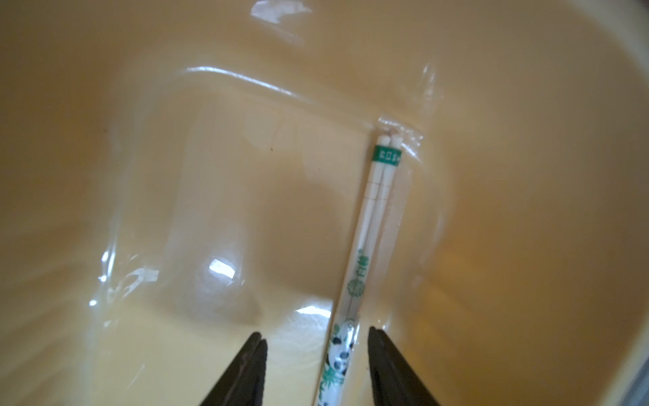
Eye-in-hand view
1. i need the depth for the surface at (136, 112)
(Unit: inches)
That's 3 inches.
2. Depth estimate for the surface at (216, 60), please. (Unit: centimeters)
Depth: 8 centimeters.
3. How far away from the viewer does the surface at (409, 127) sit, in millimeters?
Looks like 97 millimeters.
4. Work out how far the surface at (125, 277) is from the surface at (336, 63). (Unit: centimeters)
My estimate is 12 centimeters.
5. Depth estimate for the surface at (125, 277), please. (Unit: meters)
Maybe 0.09 meters.
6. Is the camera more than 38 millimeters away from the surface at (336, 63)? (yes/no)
yes
